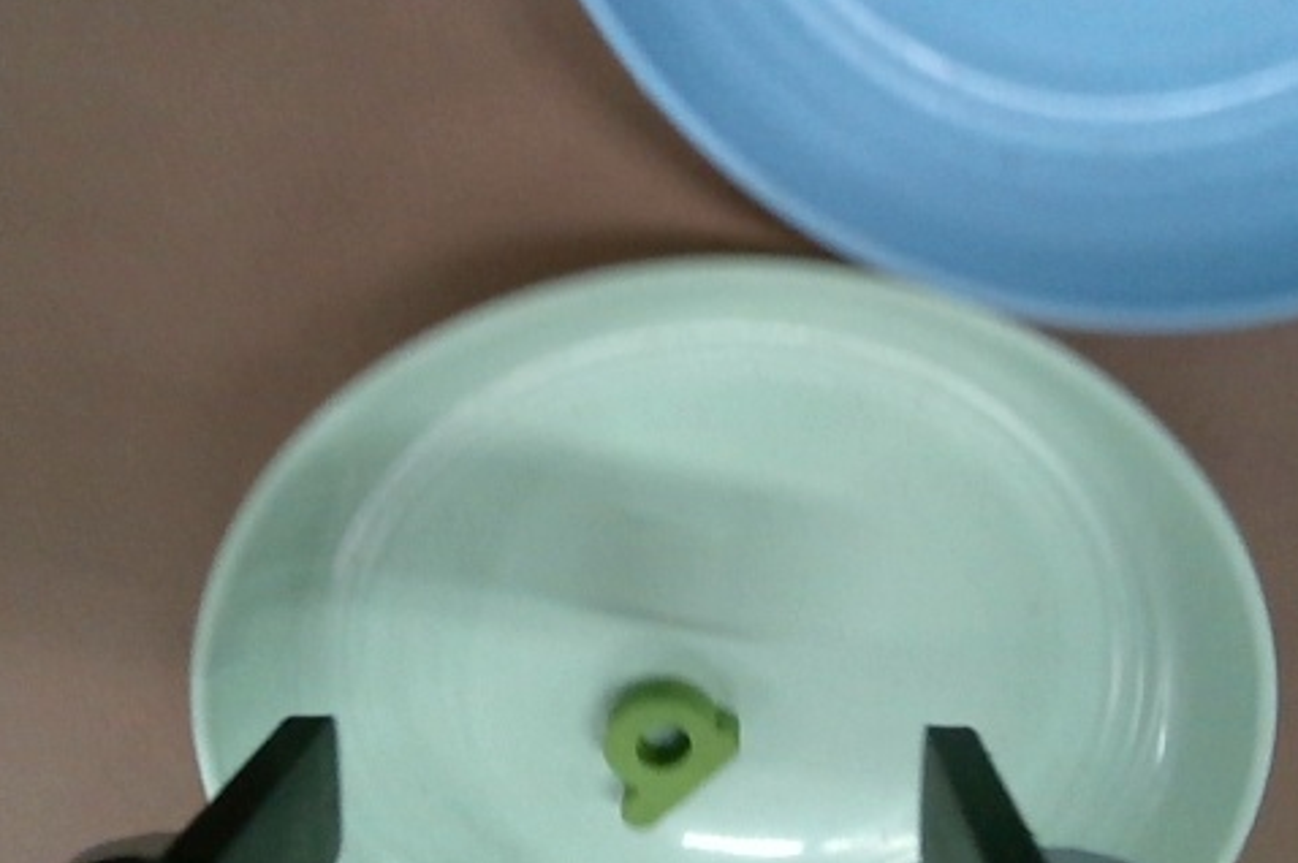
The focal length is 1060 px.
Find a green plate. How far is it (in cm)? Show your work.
Position in the image: (818, 500)
Edges: (196, 641), (1269, 641)
Apparent size = 1269 − 196 = 1073 px
True size ≈ 18.8 cm
Distance from the camera = focal length × true size ÷ apparent size = 1060 × 18.8 ÷ 1073 = 18.6 cm
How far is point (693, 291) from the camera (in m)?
0.173
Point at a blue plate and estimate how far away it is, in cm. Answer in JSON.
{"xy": [1103, 25], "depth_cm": 16.2}
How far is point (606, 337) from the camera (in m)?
0.179
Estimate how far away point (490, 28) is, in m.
0.168
